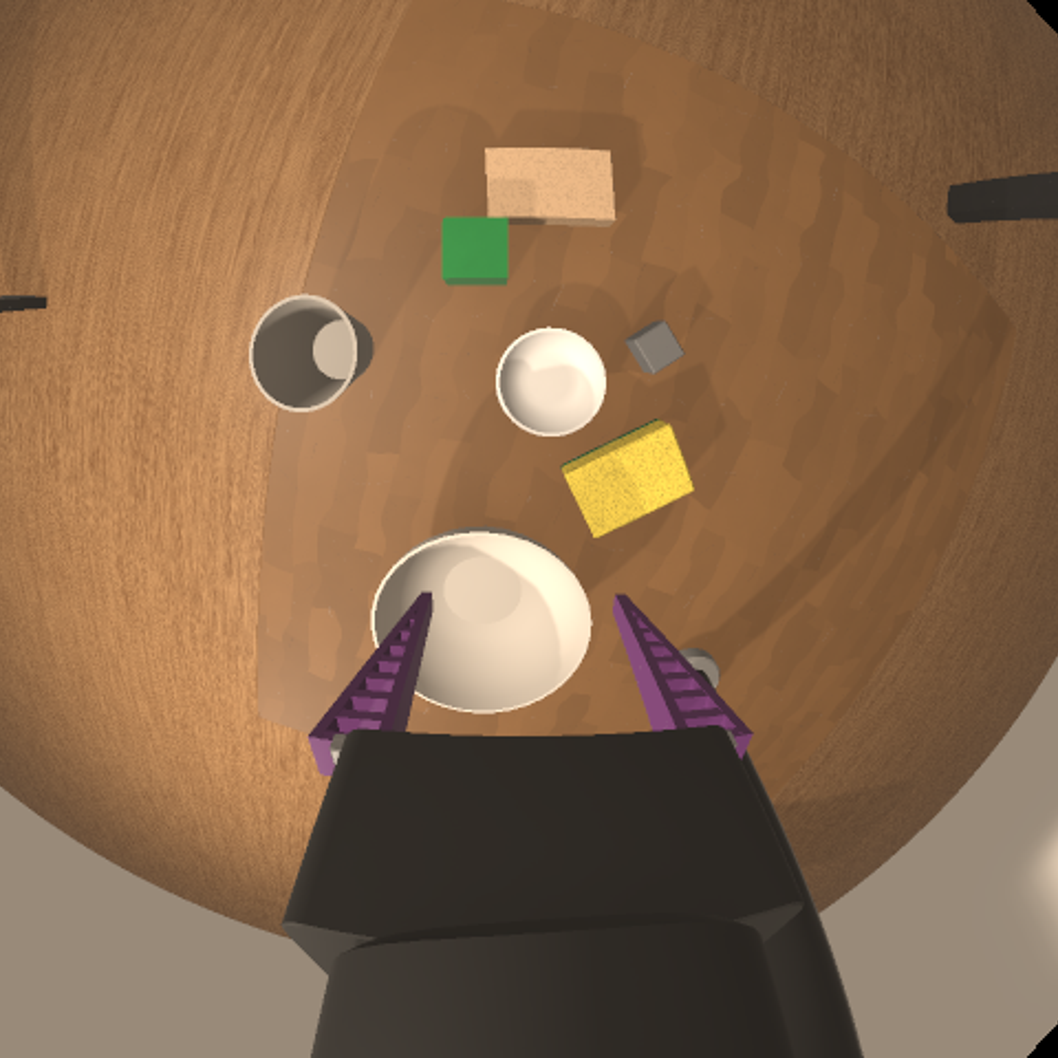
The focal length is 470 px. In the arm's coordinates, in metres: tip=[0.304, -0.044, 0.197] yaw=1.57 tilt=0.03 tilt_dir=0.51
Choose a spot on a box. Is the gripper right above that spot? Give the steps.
Box: pixel (549, 186)
Where the gripper would land: (507, 448)
Offset right in the picture ≈ 0.033 m
Offset up in the picture ≈ 0.234 m
Picture right, in the arm's axes = (cos(yaw), sin(yaw)) = (cos(1.57), sin(1.57)) = (0.001, 1.000)
Picture up, in the arm's axes = (-sin(yaw), cos(yaw)) = (-1.000, 0.001)
Move = offset right × picture right + offset up × picture up = 0.033 × (0.001, 1.000) + 0.234 × (-1.000, 0.001) = (-0.234, 0.033) m
Goal = tip + move = (0.304, -0.044) + (-0.234, 0.033) = (0.070, -0.011) m
Length of the move = √((-0.234)² + 0.033²) = 0.236 m
Lined up (within 0.02 m)? 0.236 ≥ 0.02, so no
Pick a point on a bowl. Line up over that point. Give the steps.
Bowl: pixel (549, 382)
Where the gripper would land: (507, 448)
Offset right in the picture ≈ 0.038 m
Offset up in the picture ≈ 0.062 m
Picture right, in the arm's axes = (cos(yaw), sin(yaw)) = (cos(1.57), sin(1.57)) = (0.001, 1.000)
Picture up, in the arm's axes = (-sin(yaw), cos(yaw)) = (-1.000, 0.001)
Move = offset right × picture right + offset up × picture up = 0.038 × (0.001, 1.000) + 0.062 × (-1.000, 0.001) = (-0.062, 0.038) m
Goal = tip + move = (0.304, -0.044) + (-0.062, 0.038) = (0.242, -0.006) m
Length of the move = √((-0.062)² + 0.038²) = 0.073 m
Lined up before moving (within 0.02 m)? 0.073 ≥ 0.02, so no
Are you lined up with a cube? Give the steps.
Cube: pixel (655, 347)
Where the gripper would land: (507, 448)
Offset right in the picture ≈ 0.123 m
Offset up in the picture ≈ 0.100 m
Picture right, in the arm's axes = (cos(yaw), sin(yaw)) = (cos(1.57), sin(1.57)) = (0.001, 1.000)
Picture up, in the arm's axes = (-sin(yaw), cos(yaw)) = (-1.000, 0.001)
Move = offset right × picture right + offset up × picture up = 0.123 × (0.001, 1.000) + 0.100 × (-1.000, 0.001) = (-0.100, 0.123) m
Goal = tip + move = (0.304, -0.044) + (-0.100, 0.123) = (0.204, 0.079) m
Length of the move = √((-0.100)² + 0.123²) = 0.159 m
Lined up (within 0.02 m)? 0.159 ≥ 0.02, so no
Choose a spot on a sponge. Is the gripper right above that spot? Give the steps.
Sponge: pixel (629, 477)
Where the gripper would land: (507, 448)
Offset right in the picture ≈ 0.108 m
Offset up in the picture ≈ -0.015 m
Picture right, in the arm's axes = (cos(yaw), sin(yaw)) = (cos(1.57), sin(1.57)) = (0.001, 1.000)
Picture up, in the arm's axes = (-sin(yaw), cos(yaw)) = (-1.000, 0.001)
Move = offset right × picture right + offset up × picture up = 0.108 × (0.001, 1.000) + (-0.015) × (-1.000, 0.001) = (0.015, 0.108) m
Goal = tip + move = (0.304, -0.044) + (0.015, 0.108) = (0.319, 0.064) m
Length of the move = √(0.015² + 0.108²) = 0.109 m
Lined up (within 0.02 m)? 0.109 ≥ 0.02, so no
